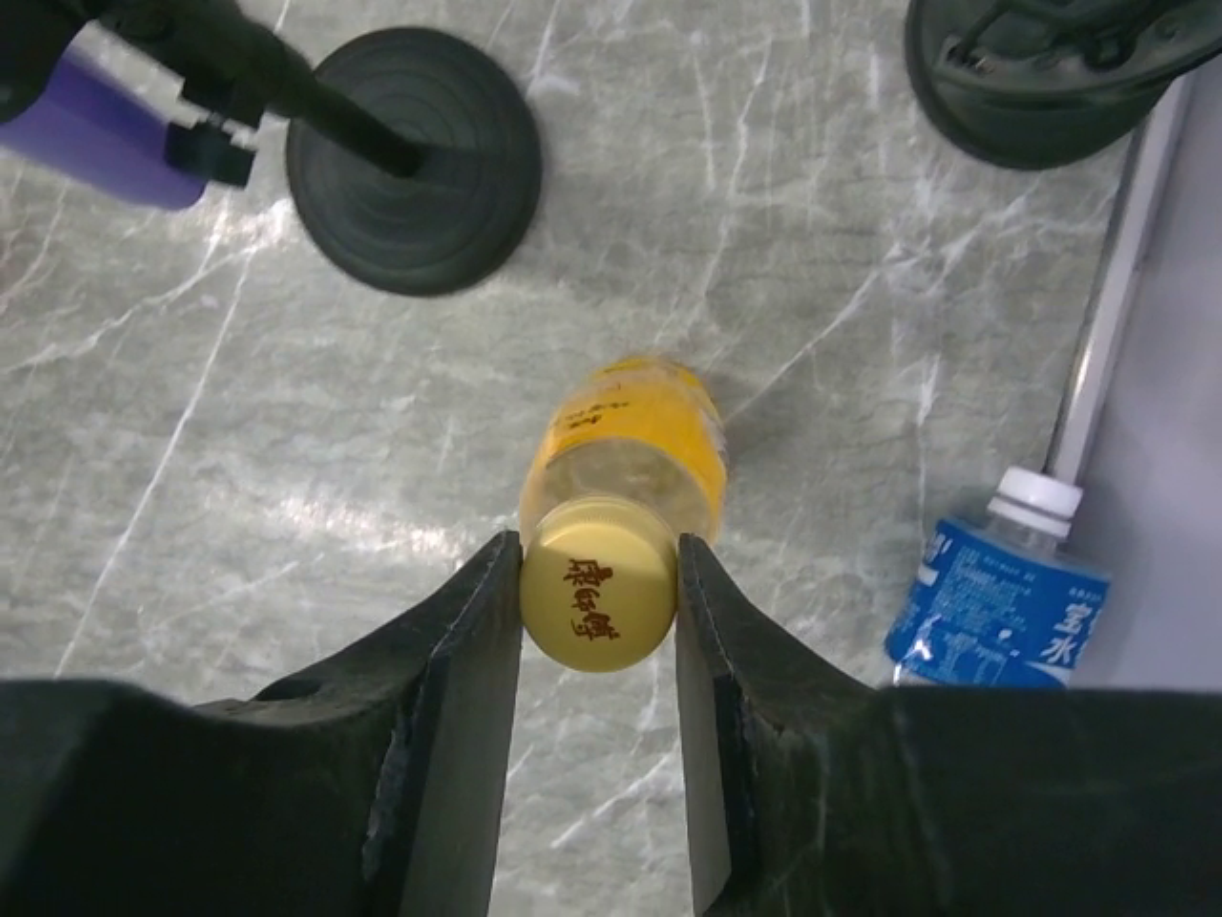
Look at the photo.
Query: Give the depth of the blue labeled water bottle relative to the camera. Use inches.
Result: 11.7
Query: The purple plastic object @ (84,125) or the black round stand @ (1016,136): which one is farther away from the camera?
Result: black round stand
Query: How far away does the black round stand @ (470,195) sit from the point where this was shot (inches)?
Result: 12.8
